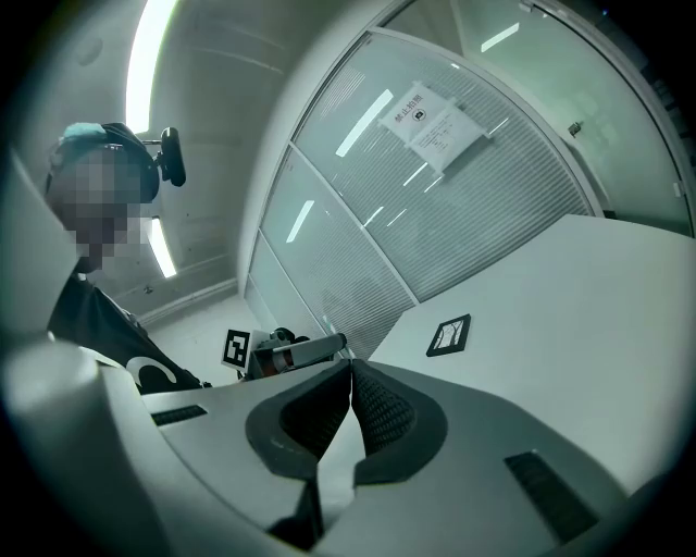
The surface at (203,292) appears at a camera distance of 2.5 metres.
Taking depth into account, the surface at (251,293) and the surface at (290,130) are 2.6 metres apart.
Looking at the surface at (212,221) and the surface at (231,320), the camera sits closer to the surface at (212,221).
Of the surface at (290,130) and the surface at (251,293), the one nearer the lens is the surface at (290,130).
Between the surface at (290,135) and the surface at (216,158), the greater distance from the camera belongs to the surface at (216,158).
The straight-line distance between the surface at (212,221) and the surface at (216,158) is 1.1 metres.
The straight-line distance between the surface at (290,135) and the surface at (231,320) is 3.4 metres.
